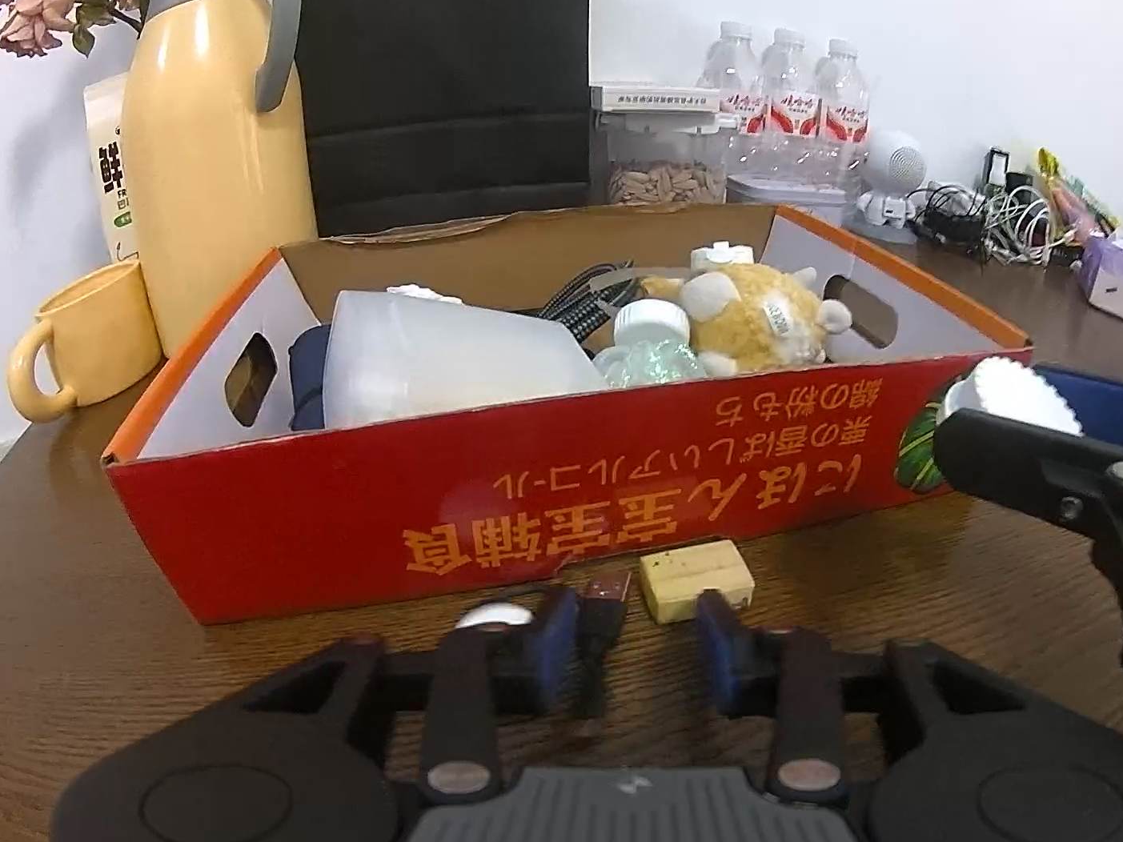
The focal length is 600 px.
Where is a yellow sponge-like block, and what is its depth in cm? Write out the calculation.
Position in the image: (672, 576)
Edges: (644, 592), (748, 569)
Span in pixels = sqrt((748 - 644)**2 + (592 - 569)**2) = 107 px
Real span ~ 3.4 cm
Distance = focal length * real span / span in pixels = 600 * 3.4 / 107 = 19.1 cm
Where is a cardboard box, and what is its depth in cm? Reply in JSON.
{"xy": [259, 519], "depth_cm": 14.3}
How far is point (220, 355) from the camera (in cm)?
20.2
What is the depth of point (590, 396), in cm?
15.1
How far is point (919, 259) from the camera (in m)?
0.559
